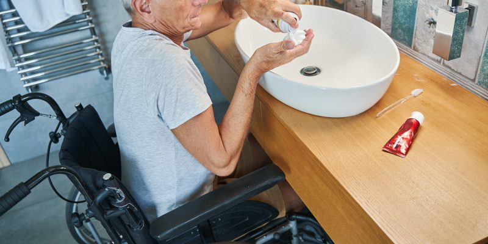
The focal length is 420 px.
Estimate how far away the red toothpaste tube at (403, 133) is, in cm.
107.8
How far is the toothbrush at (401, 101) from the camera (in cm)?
123.5
